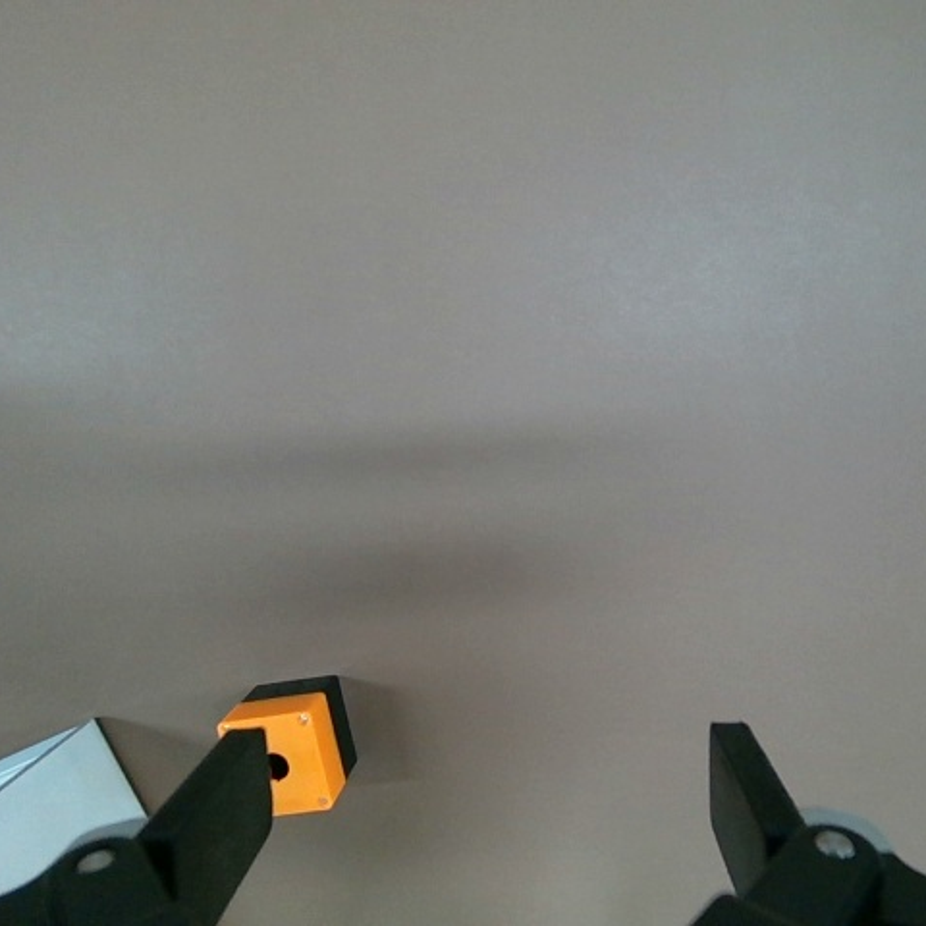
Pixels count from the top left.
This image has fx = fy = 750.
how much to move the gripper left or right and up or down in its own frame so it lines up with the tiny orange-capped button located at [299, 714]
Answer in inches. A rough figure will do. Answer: left by 6 in, down by 6 in
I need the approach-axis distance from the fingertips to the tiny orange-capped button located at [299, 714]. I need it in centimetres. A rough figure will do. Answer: 36 cm
